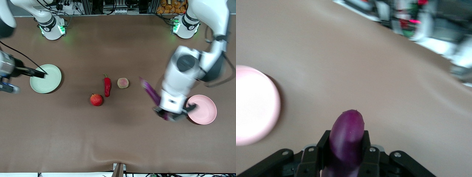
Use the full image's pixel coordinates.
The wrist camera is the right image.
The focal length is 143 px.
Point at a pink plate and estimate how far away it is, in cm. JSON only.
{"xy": [252, 105], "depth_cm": 38.6}
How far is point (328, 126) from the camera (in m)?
0.401
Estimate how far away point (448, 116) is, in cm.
42.3
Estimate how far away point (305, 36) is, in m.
0.424
